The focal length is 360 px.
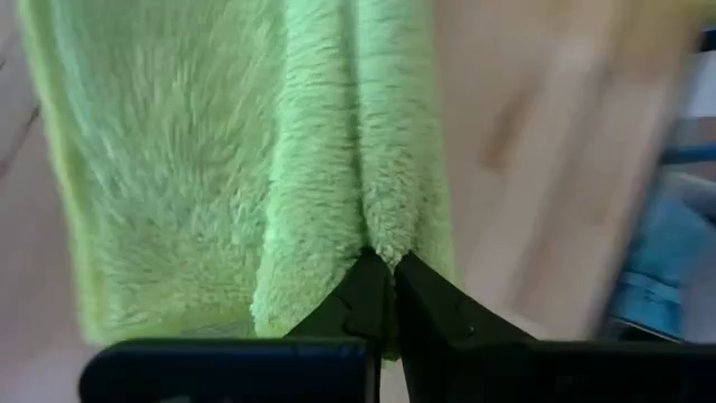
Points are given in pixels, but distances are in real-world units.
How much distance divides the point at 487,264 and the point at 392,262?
0.344ft

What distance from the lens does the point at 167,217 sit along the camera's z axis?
10.4cm

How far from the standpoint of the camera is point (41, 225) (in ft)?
0.300

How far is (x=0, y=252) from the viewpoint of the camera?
8.8 centimetres

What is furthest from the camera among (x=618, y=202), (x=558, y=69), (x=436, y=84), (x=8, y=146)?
(x=618, y=202)

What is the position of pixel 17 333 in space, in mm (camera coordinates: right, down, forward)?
(-88, 33, 92)

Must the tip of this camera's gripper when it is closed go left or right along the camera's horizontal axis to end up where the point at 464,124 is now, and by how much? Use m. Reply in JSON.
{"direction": "right", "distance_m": 0.036}

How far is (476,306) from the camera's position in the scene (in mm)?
71

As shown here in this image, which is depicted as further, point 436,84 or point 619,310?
point 619,310

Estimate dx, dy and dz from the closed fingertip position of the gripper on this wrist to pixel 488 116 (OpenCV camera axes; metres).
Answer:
(0.048, -0.060, 0.057)

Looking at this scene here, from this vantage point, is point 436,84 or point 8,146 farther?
point 436,84

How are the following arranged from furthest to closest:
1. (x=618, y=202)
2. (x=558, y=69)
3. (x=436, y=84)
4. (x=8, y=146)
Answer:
(x=618, y=202)
(x=558, y=69)
(x=436, y=84)
(x=8, y=146)

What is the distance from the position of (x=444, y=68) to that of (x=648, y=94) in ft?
0.598

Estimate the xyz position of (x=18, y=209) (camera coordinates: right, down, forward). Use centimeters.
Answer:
(-8.4, 0.1, 8.8)

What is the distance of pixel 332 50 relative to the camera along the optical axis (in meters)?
0.102

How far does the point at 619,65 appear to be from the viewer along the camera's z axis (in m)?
0.215

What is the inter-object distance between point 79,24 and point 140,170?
0.124 feet

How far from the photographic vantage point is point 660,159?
26.5 cm

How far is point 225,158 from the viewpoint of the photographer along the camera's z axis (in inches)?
4.19

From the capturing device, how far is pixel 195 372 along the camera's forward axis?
0.035 m

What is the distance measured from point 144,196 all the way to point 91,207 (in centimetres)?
1.3

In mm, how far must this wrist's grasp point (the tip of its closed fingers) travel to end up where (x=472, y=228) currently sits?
77

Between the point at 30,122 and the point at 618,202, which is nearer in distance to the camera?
the point at 30,122

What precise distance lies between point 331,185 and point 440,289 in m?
0.042

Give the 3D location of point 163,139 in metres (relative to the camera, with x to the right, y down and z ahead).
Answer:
(-0.055, -0.018, 0.101)

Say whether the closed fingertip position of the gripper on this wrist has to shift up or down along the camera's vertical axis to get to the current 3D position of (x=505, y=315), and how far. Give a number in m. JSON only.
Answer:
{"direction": "down", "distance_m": 0.041}

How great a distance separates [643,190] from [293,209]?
0.892 ft
